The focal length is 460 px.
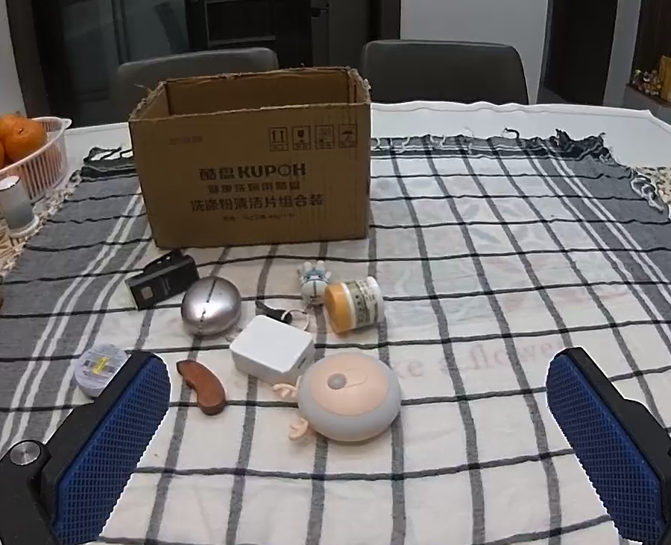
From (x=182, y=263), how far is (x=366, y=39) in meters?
1.61

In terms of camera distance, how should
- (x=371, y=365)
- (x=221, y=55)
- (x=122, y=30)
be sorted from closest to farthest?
(x=371, y=365) < (x=221, y=55) < (x=122, y=30)

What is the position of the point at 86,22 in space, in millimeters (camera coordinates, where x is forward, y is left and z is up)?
(1463, 1036, 978)

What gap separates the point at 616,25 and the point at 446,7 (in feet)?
6.17

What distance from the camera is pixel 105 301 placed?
419mm

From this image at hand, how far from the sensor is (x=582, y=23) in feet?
9.09

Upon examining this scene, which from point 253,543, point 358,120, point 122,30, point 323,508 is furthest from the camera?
point 122,30

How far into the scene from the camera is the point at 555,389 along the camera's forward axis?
0.10 metres

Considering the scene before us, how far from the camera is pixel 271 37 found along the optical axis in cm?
321.0

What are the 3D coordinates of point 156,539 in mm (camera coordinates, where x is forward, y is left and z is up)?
(241, 114, -173)

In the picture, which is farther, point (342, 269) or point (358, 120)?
point (342, 269)

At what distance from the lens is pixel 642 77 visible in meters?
2.21

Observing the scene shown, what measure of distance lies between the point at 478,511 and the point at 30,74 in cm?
209.0

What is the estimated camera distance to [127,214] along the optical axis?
0.55 m

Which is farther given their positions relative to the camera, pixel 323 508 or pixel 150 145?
pixel 150 145

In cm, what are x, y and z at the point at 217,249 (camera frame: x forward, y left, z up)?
(48.1, 12.6, 2.4)

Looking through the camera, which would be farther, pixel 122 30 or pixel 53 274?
pixel 122 30

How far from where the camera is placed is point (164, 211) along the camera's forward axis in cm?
44.6

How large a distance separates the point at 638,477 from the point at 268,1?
12.117 feet

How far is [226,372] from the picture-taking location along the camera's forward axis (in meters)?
0.35

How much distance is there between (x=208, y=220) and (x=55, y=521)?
16.38 inches

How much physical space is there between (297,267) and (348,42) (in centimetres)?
157.2

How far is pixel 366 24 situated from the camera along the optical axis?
5.464ft
